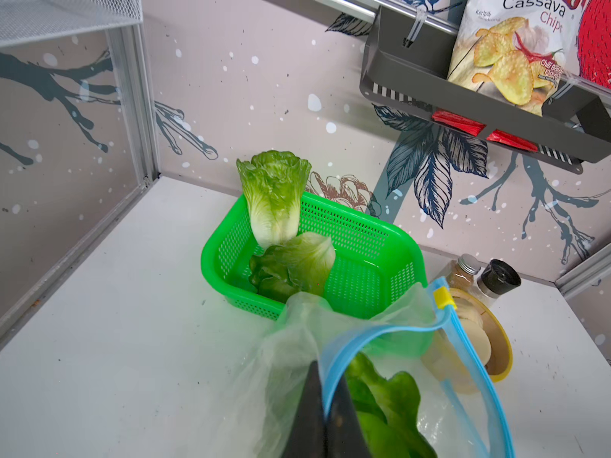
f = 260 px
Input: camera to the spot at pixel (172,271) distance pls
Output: Approx. 47.2 cm.
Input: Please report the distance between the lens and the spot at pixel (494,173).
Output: Approx. 59.5 cm.
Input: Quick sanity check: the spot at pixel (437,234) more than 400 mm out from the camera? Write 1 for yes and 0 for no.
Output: 1
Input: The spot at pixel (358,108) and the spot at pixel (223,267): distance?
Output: Approx. 40.4 cm.
